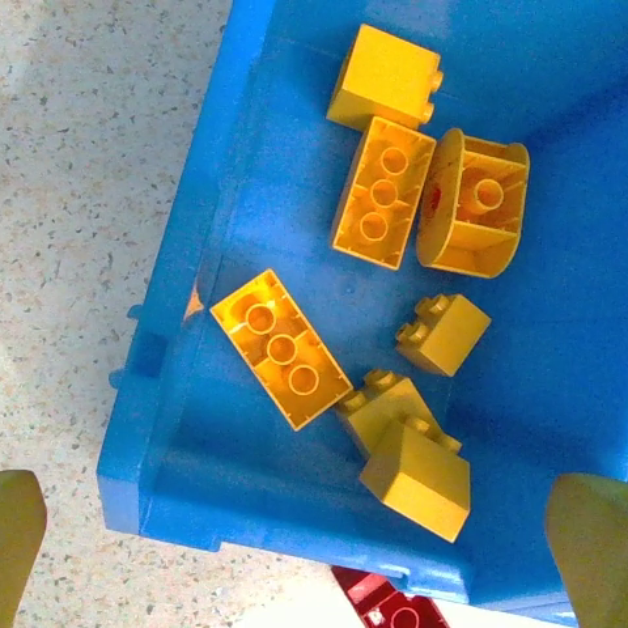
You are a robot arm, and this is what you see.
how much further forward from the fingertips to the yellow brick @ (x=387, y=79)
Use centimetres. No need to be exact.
Around 18 centimetres

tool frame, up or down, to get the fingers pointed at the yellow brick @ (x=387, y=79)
Up

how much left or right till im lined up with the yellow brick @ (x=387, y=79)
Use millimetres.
Right 40 millimetres

